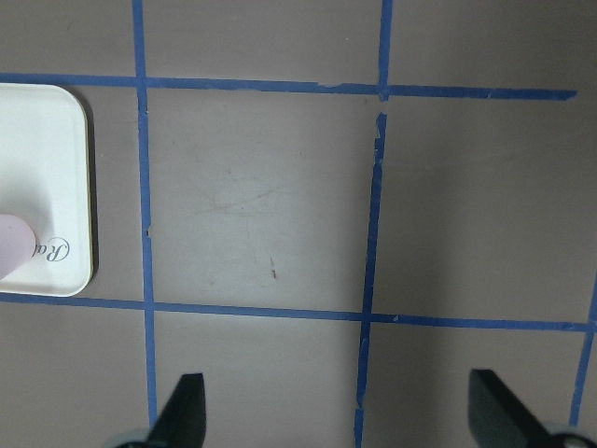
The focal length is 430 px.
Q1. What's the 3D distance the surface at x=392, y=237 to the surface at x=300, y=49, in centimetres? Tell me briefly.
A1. The straight-line distance between the surface at x=392, y=237 and the surface at x=300, y=49 is 21 cm.

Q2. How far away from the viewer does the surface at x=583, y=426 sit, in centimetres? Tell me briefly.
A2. From the lens, the surface at x=583, y=426 is about 49 cm away.

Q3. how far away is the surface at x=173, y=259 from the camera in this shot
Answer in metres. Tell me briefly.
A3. The distance from the camera to the surface at x=173, y=259 is 0.47 m.

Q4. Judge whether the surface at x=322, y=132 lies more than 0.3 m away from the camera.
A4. Yes.

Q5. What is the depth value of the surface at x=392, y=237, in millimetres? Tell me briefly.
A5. Measured from the camera, the surface at x=392, y=237 is 455 mm away.

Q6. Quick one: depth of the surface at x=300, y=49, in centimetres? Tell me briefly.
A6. From where the picture was taken, the surface at x=300, y=49 is about 42 cm away.

